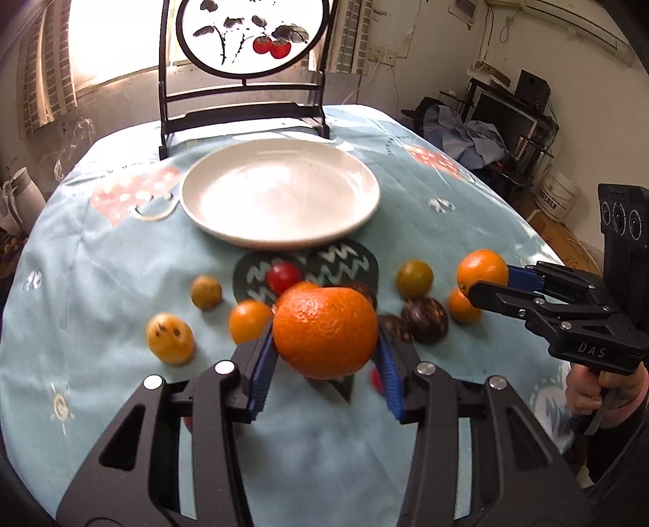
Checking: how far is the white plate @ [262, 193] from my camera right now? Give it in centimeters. That's 32 centimeters.
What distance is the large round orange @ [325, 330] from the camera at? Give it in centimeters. Approximately 9 centimeters.
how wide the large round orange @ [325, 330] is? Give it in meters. Something like 0.04 meters.
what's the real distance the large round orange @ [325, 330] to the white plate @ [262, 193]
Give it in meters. Looks like 0.27 meters.
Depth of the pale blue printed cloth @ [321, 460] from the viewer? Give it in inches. Roughly 5 inches from the viewpoint.
